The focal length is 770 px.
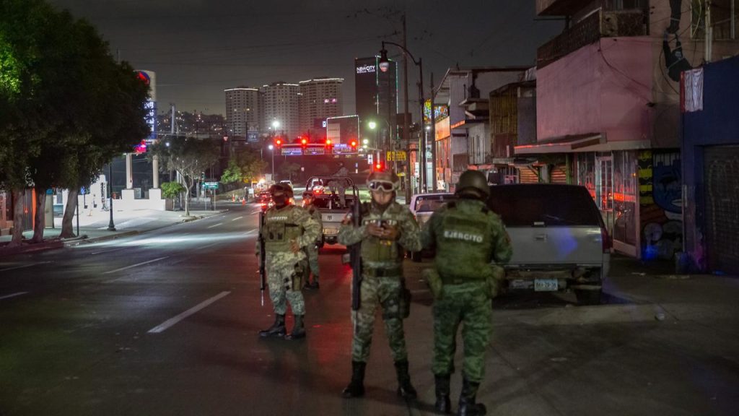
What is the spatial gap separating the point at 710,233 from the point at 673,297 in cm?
361

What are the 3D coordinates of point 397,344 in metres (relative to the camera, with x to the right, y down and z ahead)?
(0.24, 1.18, 6.66)

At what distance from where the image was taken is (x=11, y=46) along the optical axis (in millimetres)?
25453

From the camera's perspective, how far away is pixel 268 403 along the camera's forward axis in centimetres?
672

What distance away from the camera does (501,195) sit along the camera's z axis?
39.7 feet

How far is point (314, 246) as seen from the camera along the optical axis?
1422 centimetres

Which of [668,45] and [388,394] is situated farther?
[668,45]

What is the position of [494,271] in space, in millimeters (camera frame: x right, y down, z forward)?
(1008, 508, 6195)

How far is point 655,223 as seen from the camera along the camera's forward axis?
18.0 metres

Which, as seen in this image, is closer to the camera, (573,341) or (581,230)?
(573,341)

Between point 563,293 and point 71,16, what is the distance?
22.3 metres

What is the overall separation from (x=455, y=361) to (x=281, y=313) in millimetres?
2349

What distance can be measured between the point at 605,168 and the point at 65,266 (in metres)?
14.9

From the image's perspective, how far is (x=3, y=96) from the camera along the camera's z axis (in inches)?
996

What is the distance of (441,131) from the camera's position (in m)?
58.7

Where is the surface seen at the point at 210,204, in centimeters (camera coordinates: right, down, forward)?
(-1496, -37, 7238)

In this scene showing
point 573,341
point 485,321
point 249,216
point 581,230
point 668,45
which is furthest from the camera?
point 249,216

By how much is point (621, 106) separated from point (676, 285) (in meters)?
6.59

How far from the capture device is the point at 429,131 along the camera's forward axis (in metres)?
69.0

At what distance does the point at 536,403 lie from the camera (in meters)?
6.70

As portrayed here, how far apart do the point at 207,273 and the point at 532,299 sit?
25.7 feet

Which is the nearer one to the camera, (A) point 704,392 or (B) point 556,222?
(A) point 704,392

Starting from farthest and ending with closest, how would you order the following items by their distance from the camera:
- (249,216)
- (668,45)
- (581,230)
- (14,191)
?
(249,216)
(14,191)
(668,45)
(581,230)
